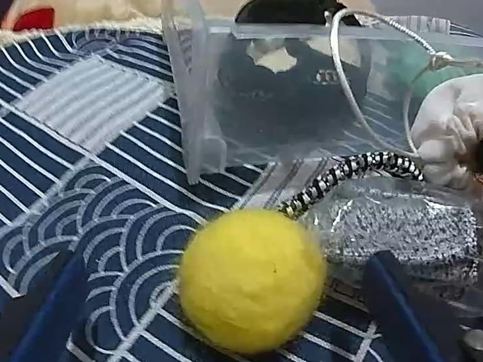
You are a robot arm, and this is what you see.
<question>Exceeds 1.9 cm in width: the yellow felt ball? (Y/N)</question>
<answer>Y.</answer>
<question>What depth would a depth sensor at the camera report for the blue patterned cloth? (in centimetres)</question>
<answer>It's roughly 19.4 cm from the lens.</answer>
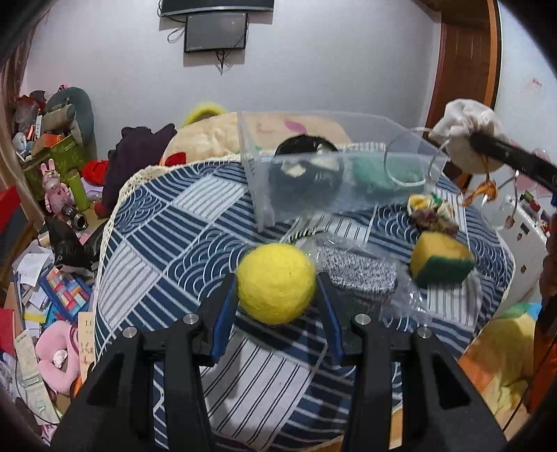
<question>What depth would a depth sensor at the camera report for the blue patchwork tablecloth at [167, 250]? (in centimetres)</question>
<answer>It's roughly 18.5 cm from the lens.</answer>
